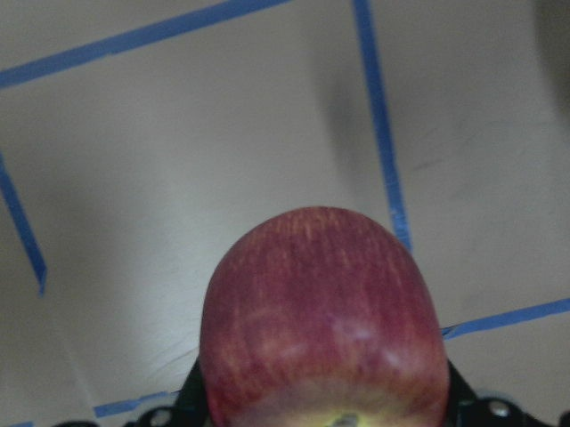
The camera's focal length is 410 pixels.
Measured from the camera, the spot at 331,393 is 92 mm away.
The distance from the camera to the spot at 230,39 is 262 mm.
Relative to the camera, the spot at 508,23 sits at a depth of 263 mm.
